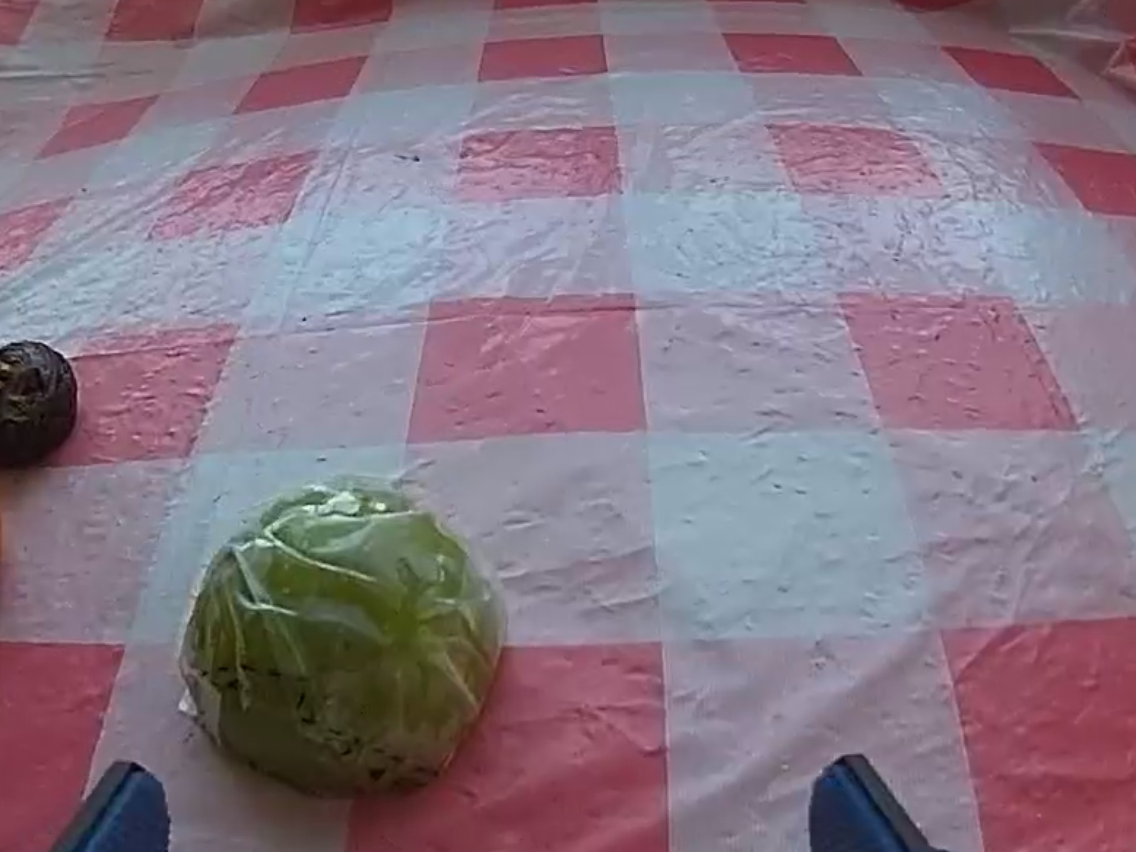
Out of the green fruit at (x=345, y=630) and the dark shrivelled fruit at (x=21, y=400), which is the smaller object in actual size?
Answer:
the dark shrivelled fruit
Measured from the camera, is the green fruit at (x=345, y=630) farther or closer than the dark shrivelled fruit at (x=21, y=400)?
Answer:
closer
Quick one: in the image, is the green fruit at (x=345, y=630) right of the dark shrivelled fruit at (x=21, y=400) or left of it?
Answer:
right
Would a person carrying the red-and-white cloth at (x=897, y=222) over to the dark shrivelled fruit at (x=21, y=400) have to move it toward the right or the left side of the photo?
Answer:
left
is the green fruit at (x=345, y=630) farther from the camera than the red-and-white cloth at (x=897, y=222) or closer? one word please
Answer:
closer
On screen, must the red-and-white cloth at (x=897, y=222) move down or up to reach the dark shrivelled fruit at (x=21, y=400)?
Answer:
down
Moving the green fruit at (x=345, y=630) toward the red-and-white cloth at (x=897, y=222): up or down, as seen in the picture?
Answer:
up
